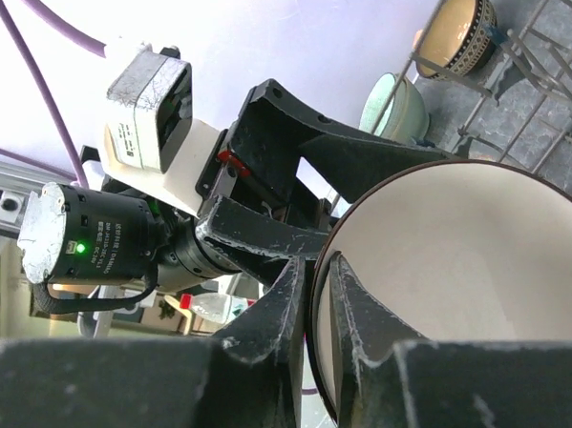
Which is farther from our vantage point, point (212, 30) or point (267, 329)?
point (212, 30)

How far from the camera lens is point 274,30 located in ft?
2.17

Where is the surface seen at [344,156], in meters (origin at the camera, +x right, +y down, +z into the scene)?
(0.037, -0.036, 0.257)

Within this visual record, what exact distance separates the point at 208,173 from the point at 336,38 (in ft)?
1.77

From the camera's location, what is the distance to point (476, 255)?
6.05 inches

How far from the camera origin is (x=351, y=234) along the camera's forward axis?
144 millimetres

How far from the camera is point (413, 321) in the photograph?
0.14 meters

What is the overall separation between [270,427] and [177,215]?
0.22 meters

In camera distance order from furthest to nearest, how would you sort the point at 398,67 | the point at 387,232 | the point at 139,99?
1. the point at 398,67
2. the point at 139,99
3. the point at 387,232

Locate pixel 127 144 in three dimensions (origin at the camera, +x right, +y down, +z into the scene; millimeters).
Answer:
(-72, -32, 196)

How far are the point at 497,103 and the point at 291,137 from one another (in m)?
0.31

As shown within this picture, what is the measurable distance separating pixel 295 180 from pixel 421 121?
357 millimetres

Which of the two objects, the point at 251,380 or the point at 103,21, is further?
the point at 103,21

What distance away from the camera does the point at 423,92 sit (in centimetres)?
60.7

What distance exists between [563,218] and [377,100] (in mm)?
493

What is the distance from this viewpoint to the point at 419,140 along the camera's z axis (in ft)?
1.83

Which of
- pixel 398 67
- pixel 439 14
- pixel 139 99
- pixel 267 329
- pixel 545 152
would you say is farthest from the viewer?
pixel 398 67

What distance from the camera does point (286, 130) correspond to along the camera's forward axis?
0.828 feet

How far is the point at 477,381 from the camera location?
3.1 centimetres

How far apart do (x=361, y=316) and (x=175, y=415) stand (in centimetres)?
6.1

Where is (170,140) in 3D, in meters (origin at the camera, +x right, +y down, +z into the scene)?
(-0.055, -0.035, 0.204)

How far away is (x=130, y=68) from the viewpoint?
0.19 meters

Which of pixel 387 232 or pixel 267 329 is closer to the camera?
pixel 267 329
